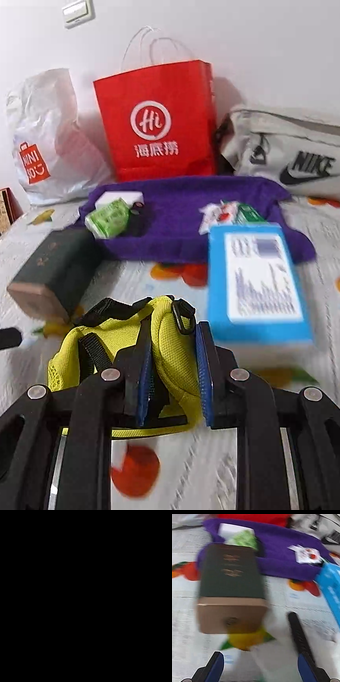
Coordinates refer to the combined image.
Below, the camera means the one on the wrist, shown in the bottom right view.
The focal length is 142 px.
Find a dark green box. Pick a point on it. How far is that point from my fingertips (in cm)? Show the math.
Where the fingertips would meet: pixel (260, 655), depth ≈ 13.1 cm
Dark green box: pixel (230, 582), depth ≈ 15.2 cm
Ahead = object depth - fingertip depth = 15.2 - 13.1 = 2.1 cm
Right of the fingertips ≈ -3.4 cm
Down from the fingertips ≈ -7.4 cm
Total distance = sqrt(ahead^2 + right^2 + down^2) = sqrt(2.1^2 + (-3.4)^2 + (-7.4)^2) = 8.4 cm
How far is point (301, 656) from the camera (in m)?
0.11
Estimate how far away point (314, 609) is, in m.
0.26
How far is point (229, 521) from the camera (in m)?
0.32
